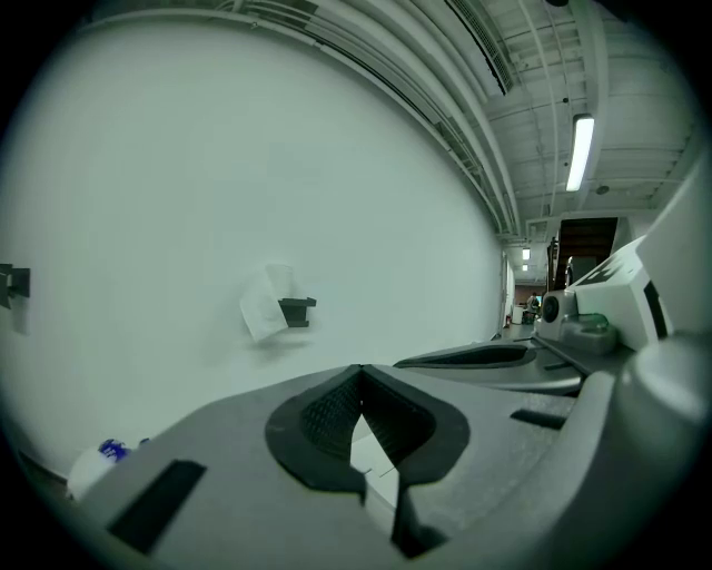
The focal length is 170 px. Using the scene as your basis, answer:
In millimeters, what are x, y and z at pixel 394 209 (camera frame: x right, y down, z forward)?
(206, -414, 876)

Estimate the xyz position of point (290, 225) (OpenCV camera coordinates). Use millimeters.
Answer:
(-235, -209, 555)

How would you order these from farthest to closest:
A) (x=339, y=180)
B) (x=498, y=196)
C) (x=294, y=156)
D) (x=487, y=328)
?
1. (x=487, y=328)
2. (x=498, y=196)
3. (x=339, y=180)
4. (x=294, y=156)

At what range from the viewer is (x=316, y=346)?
62.3cm

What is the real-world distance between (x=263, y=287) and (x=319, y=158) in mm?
578

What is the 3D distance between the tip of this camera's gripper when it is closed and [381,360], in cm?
81.4

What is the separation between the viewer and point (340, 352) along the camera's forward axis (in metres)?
0.690

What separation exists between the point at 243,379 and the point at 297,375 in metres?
0.198

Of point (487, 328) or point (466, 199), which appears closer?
point (466, 199)

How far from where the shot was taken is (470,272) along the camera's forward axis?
5.386ft

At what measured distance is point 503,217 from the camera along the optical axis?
222.2 cm

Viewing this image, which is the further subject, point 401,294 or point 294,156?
point 401,294

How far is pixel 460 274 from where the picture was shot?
1.449 m

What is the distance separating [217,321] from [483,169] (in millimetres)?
2518

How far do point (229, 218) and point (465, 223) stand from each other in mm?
1997

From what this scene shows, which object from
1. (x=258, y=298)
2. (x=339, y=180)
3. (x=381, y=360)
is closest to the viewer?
(x=258, y=298)

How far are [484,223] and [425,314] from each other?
2180 mm

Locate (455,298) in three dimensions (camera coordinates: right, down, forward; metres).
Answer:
(0.892, 0.132, 1.393)

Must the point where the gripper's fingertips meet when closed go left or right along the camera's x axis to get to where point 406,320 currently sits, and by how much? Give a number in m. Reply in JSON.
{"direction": "right", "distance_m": 0.282}

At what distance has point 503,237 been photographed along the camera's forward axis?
2.786m

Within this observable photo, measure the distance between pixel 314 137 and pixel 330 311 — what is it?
0.756 meters

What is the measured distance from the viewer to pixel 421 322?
1.046 meters

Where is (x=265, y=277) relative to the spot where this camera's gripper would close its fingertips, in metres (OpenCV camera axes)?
(-0.271, -0.072, 0.336)

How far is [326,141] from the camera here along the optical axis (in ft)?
2.025

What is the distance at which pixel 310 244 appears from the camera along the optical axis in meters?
0.604

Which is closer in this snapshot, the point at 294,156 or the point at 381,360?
the point at 294,156

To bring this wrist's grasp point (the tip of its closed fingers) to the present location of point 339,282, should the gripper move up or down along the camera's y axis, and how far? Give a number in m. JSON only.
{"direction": "up", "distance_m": 0.062}
